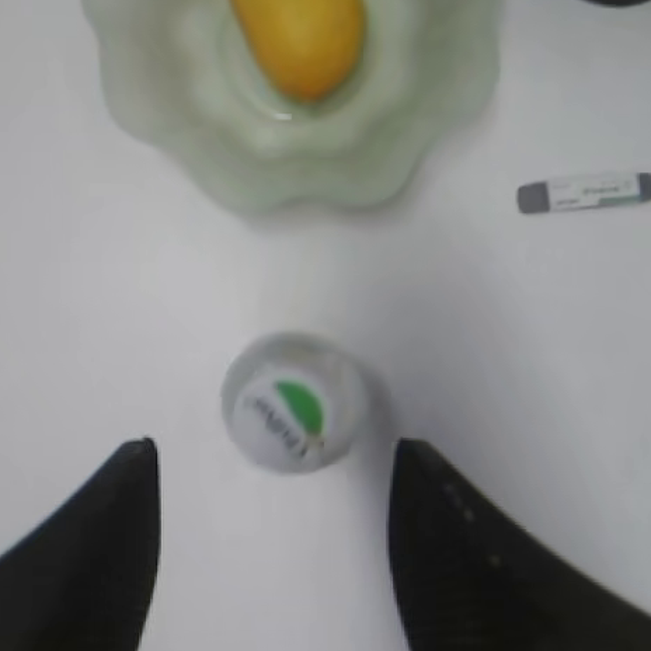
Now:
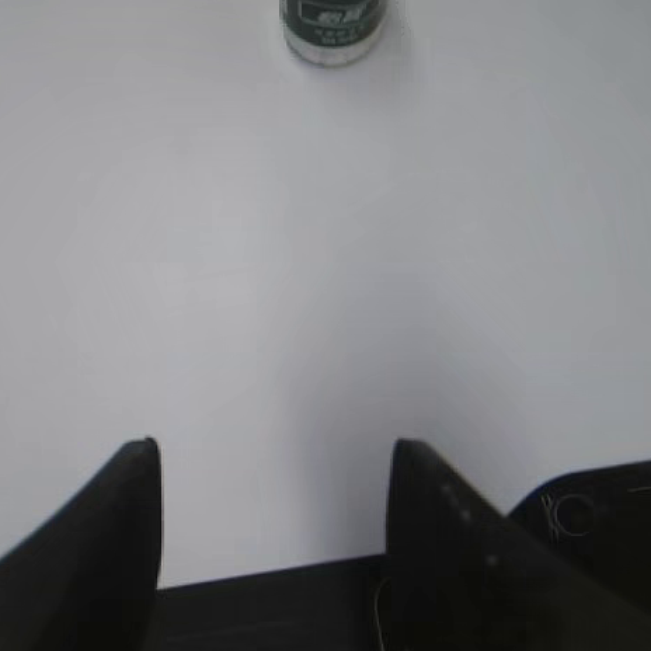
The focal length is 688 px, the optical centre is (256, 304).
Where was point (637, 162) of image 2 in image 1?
out of view
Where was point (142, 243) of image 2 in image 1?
out of view
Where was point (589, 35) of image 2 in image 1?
[580, 386]
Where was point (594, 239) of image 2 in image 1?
hidden
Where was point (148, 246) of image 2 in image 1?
out of view
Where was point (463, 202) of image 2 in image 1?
hidden
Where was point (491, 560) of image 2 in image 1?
on the gripper
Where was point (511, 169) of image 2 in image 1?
hidden
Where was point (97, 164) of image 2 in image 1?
hidden
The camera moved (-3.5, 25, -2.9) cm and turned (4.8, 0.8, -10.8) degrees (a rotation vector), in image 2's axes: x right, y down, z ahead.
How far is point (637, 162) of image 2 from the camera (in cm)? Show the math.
Same point in image 1: out of view, so can't triangulate
Estimated depth: about 37.0 cm
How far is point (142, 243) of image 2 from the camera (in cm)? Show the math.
Same point in image 1: out of view, so can't triangulate
Estimated depth: about 38.4 cm
